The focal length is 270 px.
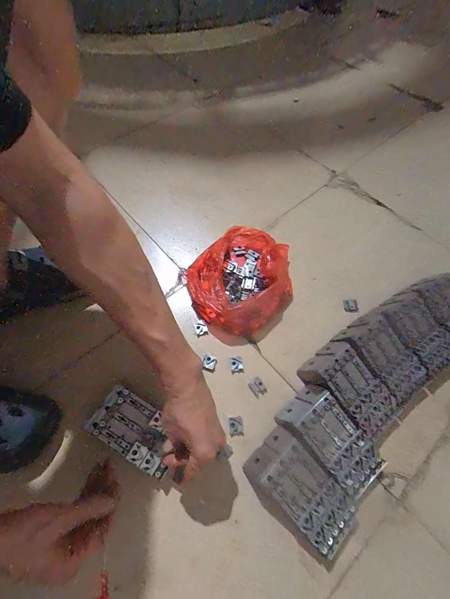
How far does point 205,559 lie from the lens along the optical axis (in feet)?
1.211

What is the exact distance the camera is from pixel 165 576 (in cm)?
36.3

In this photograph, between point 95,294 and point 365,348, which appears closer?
point 95,294

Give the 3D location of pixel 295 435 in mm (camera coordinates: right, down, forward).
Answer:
(102, 197, 389)

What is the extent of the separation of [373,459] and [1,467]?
1.795 feet

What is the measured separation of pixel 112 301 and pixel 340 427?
36.4 centimetres

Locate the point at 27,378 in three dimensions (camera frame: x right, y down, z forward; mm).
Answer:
(-326, 131, 445)

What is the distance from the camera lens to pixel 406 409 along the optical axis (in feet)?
1.454

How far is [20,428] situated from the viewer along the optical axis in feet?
1.365

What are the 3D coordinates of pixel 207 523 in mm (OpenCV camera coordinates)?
(-25, 320, 386)

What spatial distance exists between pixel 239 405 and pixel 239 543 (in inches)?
7.08

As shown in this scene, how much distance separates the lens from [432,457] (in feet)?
1.399

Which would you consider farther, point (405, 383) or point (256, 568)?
point (405, 383)

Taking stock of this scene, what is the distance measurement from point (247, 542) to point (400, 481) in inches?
9.76

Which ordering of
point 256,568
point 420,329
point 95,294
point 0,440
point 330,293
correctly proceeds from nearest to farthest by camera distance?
point 95,294 < point 256,568 < point 0,440 < point 420,329 < point 330,293

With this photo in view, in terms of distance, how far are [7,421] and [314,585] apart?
0.494 meters

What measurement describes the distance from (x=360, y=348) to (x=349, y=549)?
0.277 metres

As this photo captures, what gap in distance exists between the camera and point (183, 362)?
315 millimetres

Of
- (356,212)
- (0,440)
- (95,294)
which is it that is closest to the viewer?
(95,294)

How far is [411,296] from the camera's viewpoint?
1.630ft

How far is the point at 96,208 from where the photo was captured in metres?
0.247

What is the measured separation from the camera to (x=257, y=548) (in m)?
0.377

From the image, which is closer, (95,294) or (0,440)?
(95,294)
